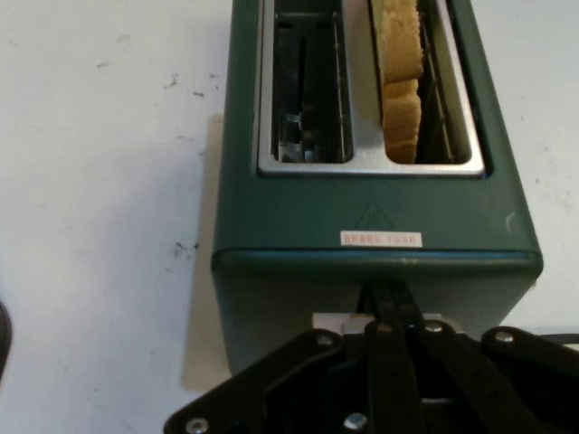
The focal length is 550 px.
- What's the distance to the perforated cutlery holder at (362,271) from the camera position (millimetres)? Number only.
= Not visible.
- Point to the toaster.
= (372,217)
